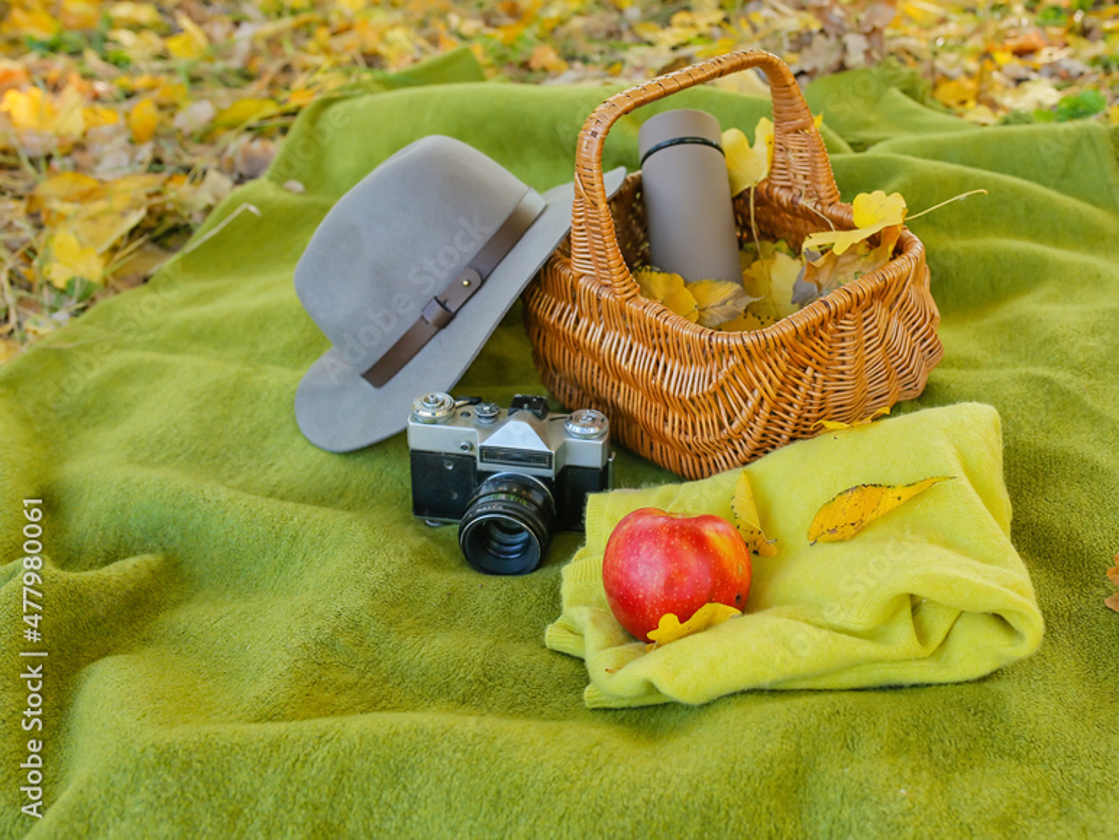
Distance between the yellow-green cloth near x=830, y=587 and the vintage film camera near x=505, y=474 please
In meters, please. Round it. Estimated: 0.25 m.
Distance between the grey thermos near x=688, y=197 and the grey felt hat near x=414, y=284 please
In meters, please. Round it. Estimated: 0.22 m.
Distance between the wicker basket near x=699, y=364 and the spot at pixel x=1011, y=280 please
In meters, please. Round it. Estimated: 0.42 m.
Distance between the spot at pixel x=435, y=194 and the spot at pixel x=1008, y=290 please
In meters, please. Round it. Estimated: 0.54 m.
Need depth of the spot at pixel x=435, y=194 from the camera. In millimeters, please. I'd say 971 mm.
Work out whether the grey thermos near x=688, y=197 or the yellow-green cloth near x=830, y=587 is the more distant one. Probably the grey thermos.
